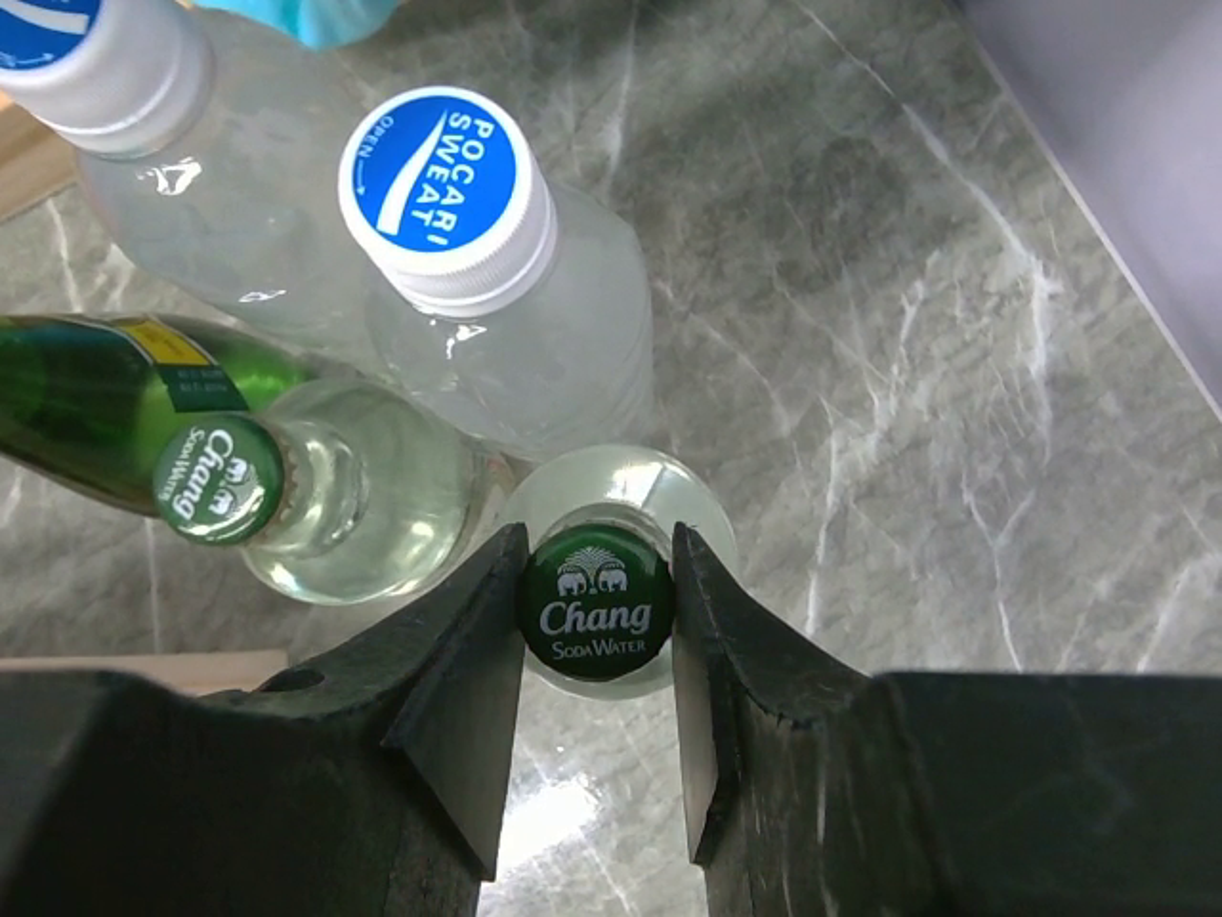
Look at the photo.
Toward the green cap seen at [218, 478]: must the beverage bottle seen at [520, 335] shift left or right in the frame?
left
The green bottle seen at [96, 390] stays where it is. Does the beverage bottle seen at [520, 335] need to be moved left or right to reach it?
left
Is the green cap seen at [218, 478] narrow enough for the fingers, given they open to 0.57 in? Reply YES or NO.
NO
